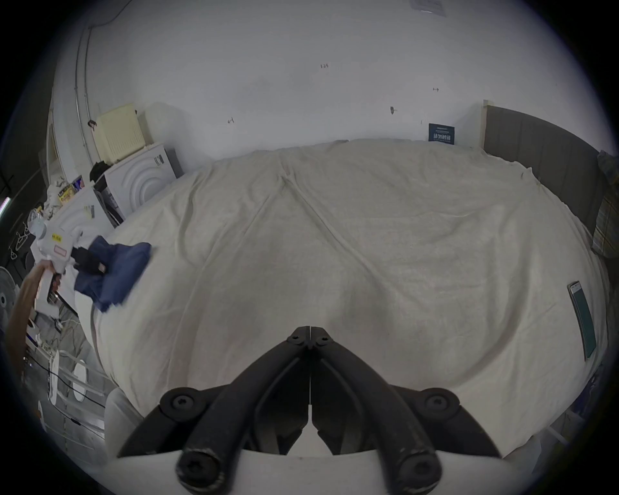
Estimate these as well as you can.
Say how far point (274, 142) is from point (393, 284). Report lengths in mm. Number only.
1110
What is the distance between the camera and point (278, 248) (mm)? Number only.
278
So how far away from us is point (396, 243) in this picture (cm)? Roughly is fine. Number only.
25
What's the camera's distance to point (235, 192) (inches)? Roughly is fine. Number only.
19
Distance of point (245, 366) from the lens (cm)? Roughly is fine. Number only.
16
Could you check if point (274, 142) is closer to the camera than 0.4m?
No.
